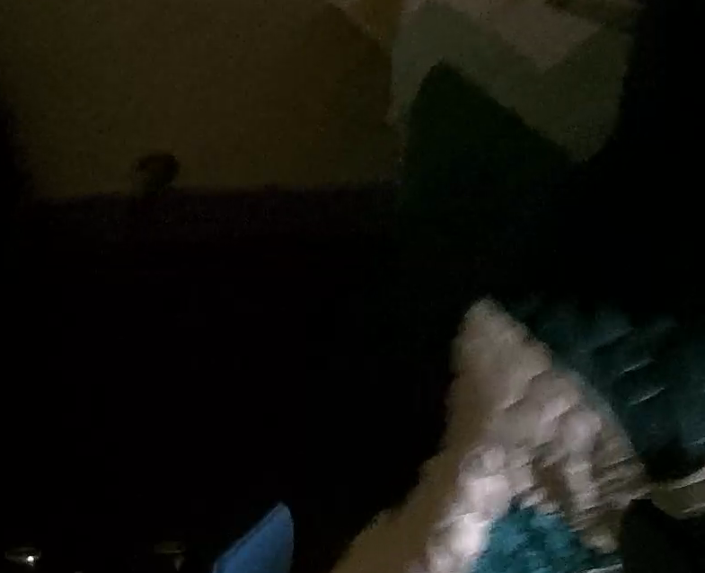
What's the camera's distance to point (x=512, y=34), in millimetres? 473 mm.
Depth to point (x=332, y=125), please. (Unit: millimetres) 764 mm.
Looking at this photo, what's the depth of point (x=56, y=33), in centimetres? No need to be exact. 67 cm.
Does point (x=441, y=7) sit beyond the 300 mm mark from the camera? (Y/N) Y.
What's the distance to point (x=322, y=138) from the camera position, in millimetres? 777 mm.
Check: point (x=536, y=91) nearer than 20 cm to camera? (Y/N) N.
